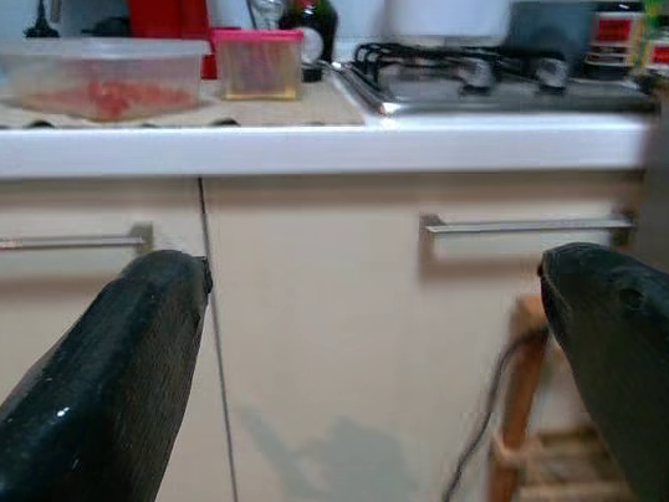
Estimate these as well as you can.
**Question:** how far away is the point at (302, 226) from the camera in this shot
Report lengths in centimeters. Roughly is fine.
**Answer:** 45

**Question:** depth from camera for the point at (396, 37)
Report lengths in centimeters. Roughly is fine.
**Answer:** 74

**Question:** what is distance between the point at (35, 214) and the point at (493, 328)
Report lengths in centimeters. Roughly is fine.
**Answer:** 44

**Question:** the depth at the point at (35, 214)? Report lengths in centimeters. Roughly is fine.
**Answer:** 43

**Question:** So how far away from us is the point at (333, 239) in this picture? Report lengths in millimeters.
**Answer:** 460

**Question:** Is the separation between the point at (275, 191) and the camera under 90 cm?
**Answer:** Yes.

